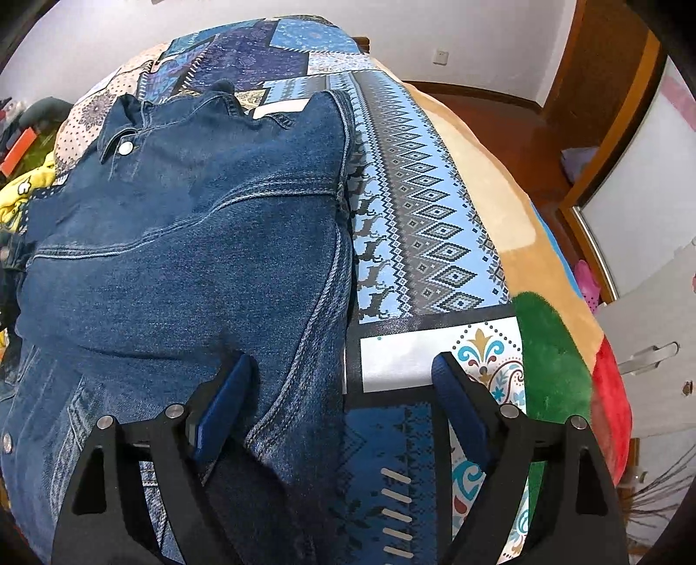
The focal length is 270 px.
- What's the 3D distance point [348, 199] to the patterned bedspread near [418, 208], in cm? Reply in plain English.
- Roughly 4 cm in a straight line.
- I need the actual distance from point [289, 464] to point [426, 268], not the on-screen one. [cm] Reply in plain English.
- About 11 cm, straight-line.
- What's the range from the camera to point [348, 199], in cm? Reply in plain English.
- Roughly 16 cm.
